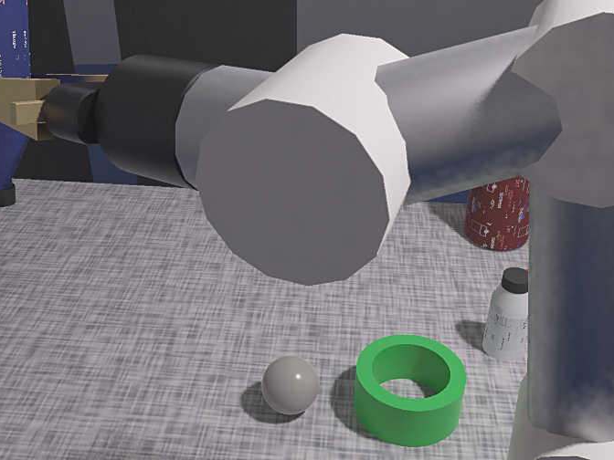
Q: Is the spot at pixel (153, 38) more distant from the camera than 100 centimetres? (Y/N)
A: Y
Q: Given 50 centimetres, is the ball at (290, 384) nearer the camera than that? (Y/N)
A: N
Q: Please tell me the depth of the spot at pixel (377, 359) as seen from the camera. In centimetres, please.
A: 70.2 centimetres
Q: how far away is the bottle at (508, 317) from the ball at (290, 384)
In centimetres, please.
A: 24.3 centimetres
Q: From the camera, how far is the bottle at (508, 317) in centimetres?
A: 73.0 centimetres
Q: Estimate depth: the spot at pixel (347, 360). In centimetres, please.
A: 75.8 centimetres
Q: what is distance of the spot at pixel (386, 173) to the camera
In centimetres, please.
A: 29.3 centimetres
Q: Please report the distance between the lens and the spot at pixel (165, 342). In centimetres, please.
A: 78.0 centimetres
